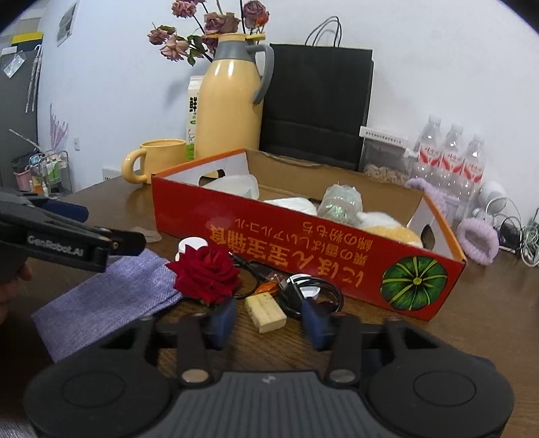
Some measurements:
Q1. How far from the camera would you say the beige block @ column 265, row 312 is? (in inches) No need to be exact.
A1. 7 in

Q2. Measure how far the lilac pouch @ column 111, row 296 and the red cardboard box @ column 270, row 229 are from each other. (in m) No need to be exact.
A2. 0.15 m

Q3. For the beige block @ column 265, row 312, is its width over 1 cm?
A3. yes

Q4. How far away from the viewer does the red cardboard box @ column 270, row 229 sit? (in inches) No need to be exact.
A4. 9 in

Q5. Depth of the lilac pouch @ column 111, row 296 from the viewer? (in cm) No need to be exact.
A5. 18 cm

